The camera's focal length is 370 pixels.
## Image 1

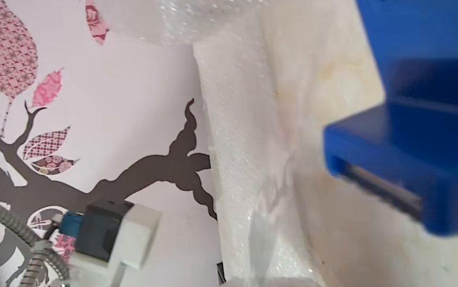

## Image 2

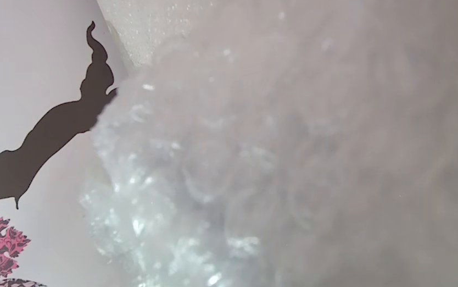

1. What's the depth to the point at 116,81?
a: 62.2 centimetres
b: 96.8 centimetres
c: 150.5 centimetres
a
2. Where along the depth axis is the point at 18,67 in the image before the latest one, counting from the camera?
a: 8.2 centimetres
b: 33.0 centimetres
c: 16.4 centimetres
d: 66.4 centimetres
d
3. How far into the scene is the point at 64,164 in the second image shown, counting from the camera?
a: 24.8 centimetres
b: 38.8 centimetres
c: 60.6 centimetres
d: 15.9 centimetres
c
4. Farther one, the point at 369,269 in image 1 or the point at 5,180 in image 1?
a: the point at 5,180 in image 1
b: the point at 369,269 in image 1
a
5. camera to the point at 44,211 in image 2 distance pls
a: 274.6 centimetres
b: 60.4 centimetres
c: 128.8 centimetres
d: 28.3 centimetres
b
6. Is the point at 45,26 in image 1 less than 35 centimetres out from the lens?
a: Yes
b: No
b
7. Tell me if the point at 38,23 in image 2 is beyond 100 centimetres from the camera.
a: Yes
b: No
b
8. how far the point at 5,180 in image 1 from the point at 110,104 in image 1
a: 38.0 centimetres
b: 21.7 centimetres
b
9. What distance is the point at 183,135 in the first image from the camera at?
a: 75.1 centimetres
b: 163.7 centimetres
a
